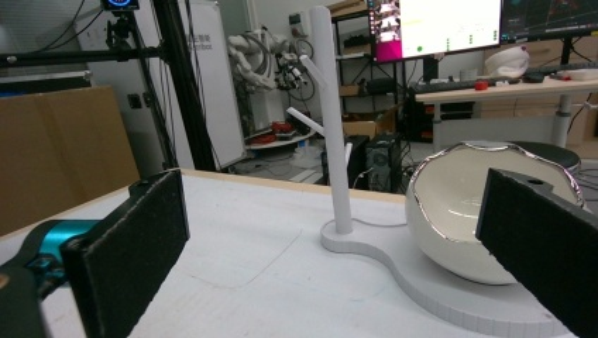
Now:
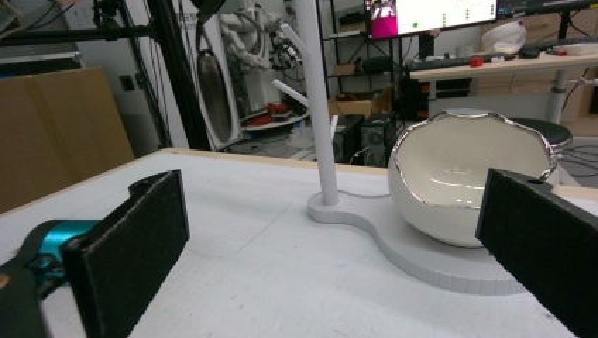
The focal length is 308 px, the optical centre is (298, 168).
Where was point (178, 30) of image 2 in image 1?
[187, 51]
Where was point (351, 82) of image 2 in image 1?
[355, 102]
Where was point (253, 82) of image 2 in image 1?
[258, 101]
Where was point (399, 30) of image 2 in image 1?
[404, 53]
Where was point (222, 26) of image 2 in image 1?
[229, 47]
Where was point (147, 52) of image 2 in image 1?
[156, 72]
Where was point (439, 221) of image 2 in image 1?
[462, 258]
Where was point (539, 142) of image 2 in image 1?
[563, 177]
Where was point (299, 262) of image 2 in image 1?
[314, 295]
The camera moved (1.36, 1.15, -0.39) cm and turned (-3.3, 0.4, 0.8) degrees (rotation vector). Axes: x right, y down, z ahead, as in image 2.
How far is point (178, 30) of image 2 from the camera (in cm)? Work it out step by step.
In image 1: (187, 51)
Lens distortion: small
Corrected for the turn = (187, 51) rotated by (3.3, -0.4, -0.8) degrees = (180, 32)
Shift in x = 180 - 178 = 2 px, too small to triangulate
Depth ≈ 129.4 cm
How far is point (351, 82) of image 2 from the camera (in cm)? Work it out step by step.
In image 1: (355, 102)
Lens distortion: small
Corrected for the turn = (355, 102) rotated by (3.3, -0.4, -0.8) degrees = (353, 82)
Shift in x = 353 - 351 = 2 px, too small to triangulate
Depth ≈ 327.5 cm
